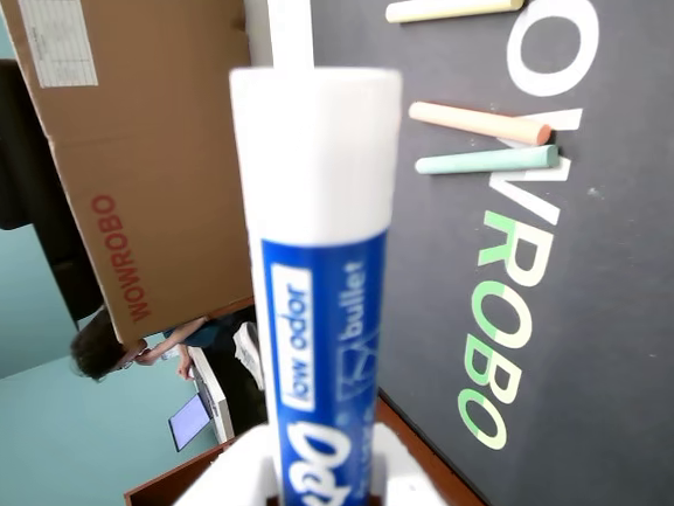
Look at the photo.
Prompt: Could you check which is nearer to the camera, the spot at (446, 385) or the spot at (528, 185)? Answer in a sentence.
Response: I'd say the spot at (528, 185).

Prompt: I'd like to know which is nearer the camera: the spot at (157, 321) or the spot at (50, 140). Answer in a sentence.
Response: I'd say the spot at (50, 140).

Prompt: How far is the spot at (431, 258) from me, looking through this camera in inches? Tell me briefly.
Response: About 10.3 inches.

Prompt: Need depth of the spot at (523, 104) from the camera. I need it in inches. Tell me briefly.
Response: 7.1 inches.

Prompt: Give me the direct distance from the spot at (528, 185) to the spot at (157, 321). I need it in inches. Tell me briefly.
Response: 17.4 inches

